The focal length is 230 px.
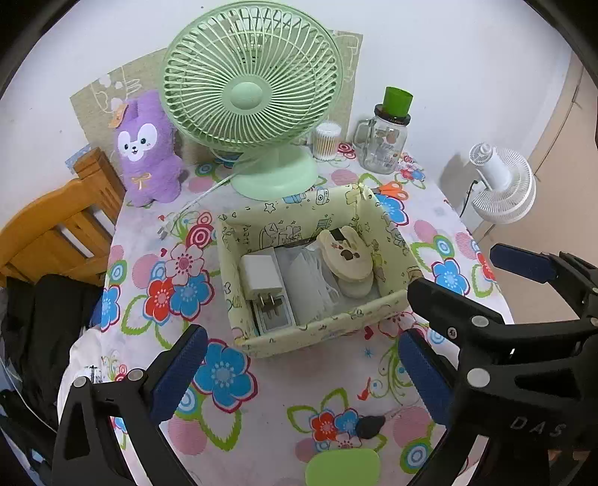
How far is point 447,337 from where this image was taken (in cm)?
7.6

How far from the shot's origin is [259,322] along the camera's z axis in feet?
0.855

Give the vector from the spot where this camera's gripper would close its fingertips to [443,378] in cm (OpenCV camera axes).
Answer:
(5.0, 0.6, -7.0)

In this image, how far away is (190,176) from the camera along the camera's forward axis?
428mm

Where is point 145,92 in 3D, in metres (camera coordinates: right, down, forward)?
(-0.284, -0.307, 0.258)

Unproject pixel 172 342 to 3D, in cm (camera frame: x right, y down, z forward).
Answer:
(-17.6, 11.1, 26.3)

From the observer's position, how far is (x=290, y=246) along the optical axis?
0.334 metres

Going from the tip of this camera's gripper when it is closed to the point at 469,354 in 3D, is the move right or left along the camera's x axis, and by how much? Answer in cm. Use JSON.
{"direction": "right", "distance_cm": 5.3}

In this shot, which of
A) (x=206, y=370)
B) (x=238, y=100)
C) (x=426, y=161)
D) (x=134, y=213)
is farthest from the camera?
(x=426, y=161)

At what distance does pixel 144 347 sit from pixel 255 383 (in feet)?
0.559

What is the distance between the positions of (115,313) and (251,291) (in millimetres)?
256

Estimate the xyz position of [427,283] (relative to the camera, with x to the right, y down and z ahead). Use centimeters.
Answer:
(5.9, 1.1, 9.5)

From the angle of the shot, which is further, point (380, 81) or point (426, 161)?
point (426, 161)

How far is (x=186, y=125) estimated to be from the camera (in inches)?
8.97

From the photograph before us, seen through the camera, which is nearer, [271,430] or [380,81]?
[271,430]

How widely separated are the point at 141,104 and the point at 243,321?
0.410 meters

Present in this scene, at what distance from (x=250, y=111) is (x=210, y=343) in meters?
0.284

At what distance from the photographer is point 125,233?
1.154 feet

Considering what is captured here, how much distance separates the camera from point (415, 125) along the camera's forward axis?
0.501 metres

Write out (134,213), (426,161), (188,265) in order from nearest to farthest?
(188,265), (134,213), (426,161)

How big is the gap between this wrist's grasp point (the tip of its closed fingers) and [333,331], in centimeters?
9.8

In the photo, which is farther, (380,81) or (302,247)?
(380,81)

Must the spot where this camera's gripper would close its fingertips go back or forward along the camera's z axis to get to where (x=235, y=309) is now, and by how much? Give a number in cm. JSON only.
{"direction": "forward", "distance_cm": 6.8}

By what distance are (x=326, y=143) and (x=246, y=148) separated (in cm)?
20.7

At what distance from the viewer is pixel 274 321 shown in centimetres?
26.1

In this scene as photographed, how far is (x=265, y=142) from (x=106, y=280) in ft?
1.174

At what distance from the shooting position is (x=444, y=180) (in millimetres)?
744
